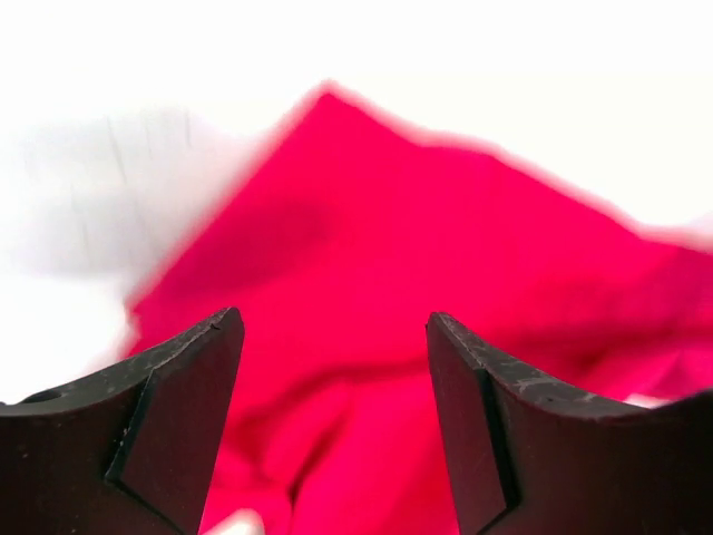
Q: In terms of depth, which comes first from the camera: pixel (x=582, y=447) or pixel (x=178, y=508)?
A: pixel (x=582, y=447)
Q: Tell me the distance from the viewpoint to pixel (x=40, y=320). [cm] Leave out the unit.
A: 20.7
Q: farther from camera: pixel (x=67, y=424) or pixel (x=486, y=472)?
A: pixel (x=486, y=472)
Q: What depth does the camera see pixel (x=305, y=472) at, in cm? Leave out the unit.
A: 25.5
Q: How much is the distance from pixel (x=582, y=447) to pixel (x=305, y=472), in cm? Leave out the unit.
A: 23.2
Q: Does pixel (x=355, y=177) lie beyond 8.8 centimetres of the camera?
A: Yes.
